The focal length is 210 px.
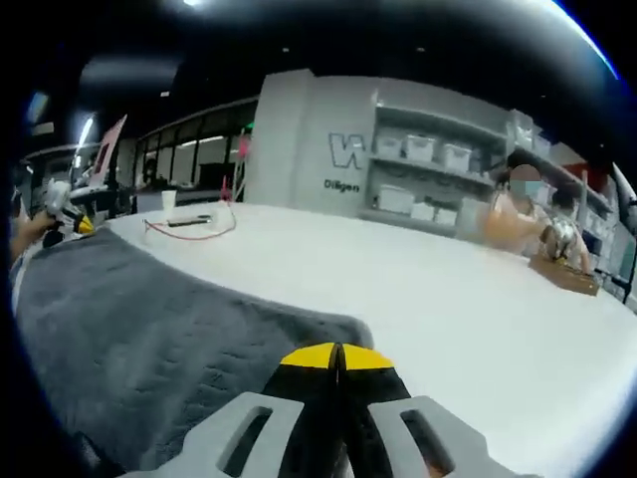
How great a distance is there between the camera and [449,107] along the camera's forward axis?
195.5cm

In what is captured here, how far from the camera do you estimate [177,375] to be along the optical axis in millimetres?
94

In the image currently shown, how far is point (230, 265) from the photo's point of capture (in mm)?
294

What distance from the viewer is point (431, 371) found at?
5.44 inches

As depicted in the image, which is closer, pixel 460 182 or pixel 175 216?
pixel 175 216

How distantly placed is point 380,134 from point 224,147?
2.928 m

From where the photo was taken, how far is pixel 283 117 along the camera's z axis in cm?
233.0

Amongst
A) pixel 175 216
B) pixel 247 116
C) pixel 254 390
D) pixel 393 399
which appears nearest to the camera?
pixel 393 399

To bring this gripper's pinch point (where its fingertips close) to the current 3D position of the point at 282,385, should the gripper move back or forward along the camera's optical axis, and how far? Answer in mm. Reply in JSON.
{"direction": "back", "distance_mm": 61}

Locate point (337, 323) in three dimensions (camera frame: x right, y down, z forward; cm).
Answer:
(0.6, 7.0, 18.6)

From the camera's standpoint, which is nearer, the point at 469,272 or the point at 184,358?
the point at 184,358

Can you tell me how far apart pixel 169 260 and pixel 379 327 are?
1.064 ft

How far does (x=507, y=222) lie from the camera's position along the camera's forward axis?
77.7 cm

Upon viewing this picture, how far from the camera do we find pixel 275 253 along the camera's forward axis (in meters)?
0.375

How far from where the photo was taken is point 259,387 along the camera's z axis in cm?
10.8

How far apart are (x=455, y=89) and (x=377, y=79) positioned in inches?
41.90

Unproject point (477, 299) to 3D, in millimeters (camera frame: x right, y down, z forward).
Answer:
(235, 83, 273)

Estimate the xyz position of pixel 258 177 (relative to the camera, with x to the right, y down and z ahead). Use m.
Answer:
(-0.980, -0.941, 2.604)

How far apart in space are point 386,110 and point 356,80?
1023 millimetres

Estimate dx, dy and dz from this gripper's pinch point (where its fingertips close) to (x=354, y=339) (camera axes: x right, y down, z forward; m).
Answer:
(0.009, 0.022, 0.039)

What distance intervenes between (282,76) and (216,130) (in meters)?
1.982

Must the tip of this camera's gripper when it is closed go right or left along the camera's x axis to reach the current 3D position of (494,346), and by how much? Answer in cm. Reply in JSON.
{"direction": "right", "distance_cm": 16.8}

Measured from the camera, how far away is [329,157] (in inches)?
99.24

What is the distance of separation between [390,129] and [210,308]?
104.89 inches

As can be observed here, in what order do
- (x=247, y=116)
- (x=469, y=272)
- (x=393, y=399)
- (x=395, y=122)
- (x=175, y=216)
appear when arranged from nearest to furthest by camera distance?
1. (x=393, y=399)
2. (x=469, y=272)
3. (x=175, y=216)
4. (x=395, y=122)
5. (x=247, y=116)

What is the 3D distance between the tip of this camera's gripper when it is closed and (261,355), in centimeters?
6.9

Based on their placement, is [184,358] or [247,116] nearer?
[184,358]
